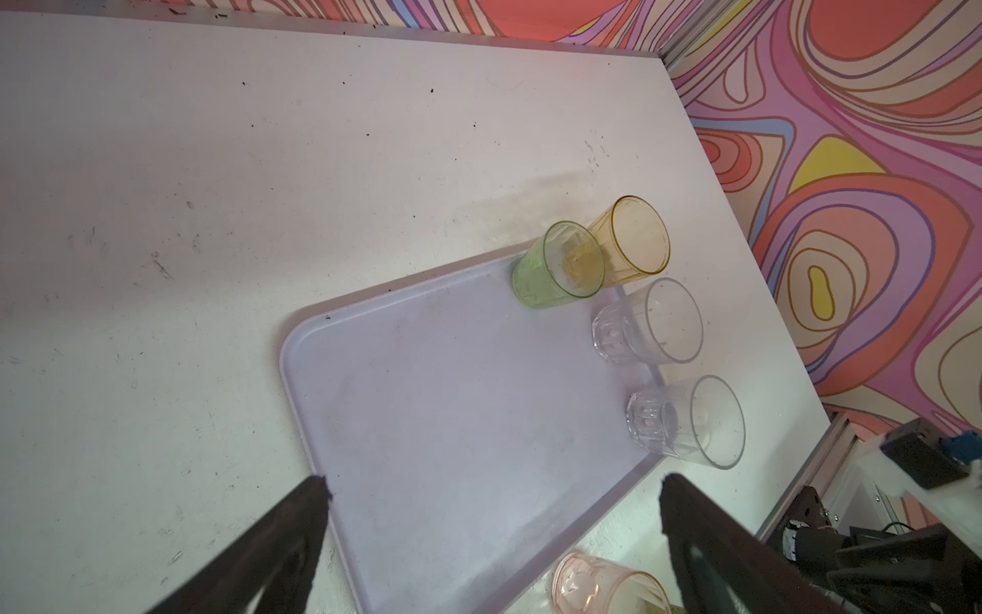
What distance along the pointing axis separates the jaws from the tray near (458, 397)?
7.5 in

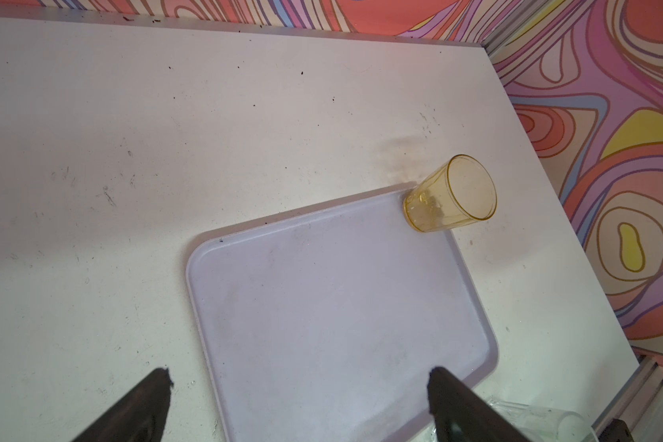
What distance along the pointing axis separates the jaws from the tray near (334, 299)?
7.7 in

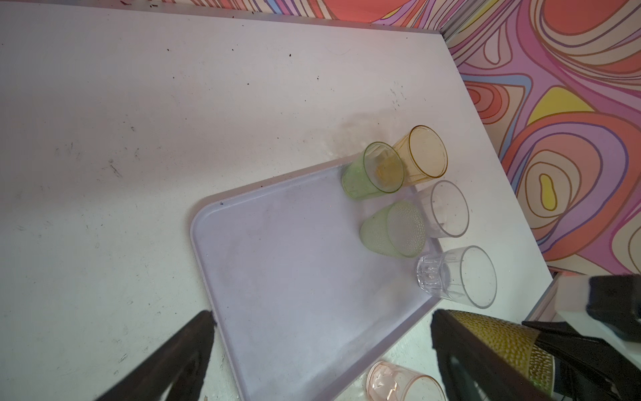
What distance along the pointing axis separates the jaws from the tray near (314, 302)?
6.1 in

